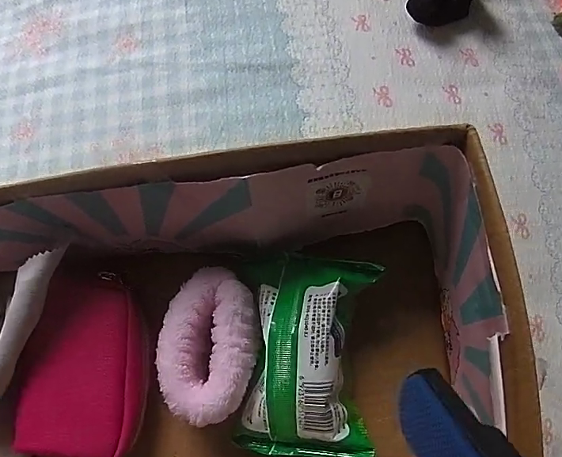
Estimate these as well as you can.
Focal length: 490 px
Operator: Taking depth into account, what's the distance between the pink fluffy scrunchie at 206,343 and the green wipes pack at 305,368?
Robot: 5.0 centimetres
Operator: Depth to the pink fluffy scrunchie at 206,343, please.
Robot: 22.9 centimetres
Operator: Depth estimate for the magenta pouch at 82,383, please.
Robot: 22.2 centimetres
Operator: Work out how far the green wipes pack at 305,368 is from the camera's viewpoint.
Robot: 21.5 centimetres
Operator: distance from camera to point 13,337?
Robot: 20.7 centimetres
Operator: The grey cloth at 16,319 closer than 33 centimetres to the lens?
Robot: yes
